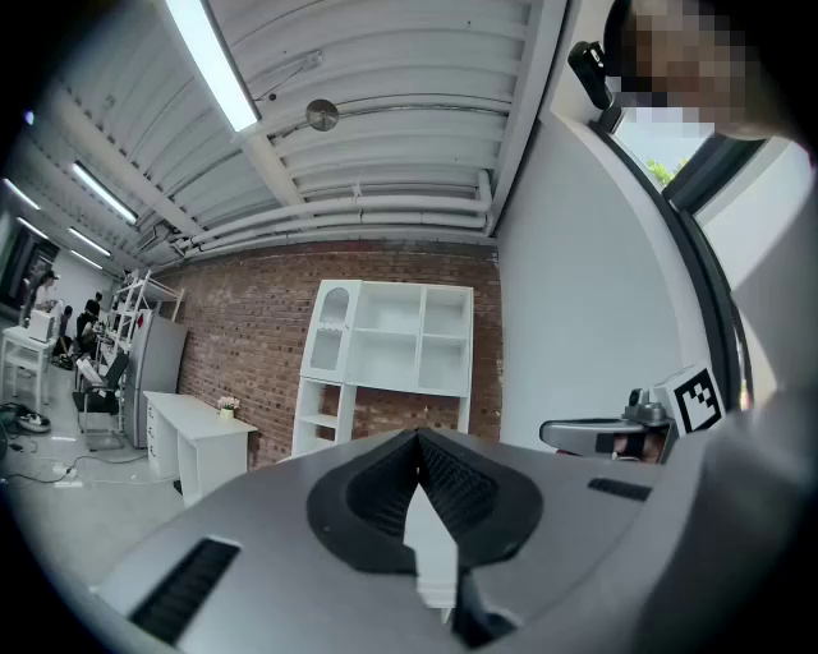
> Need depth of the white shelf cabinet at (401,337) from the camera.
119.3cm
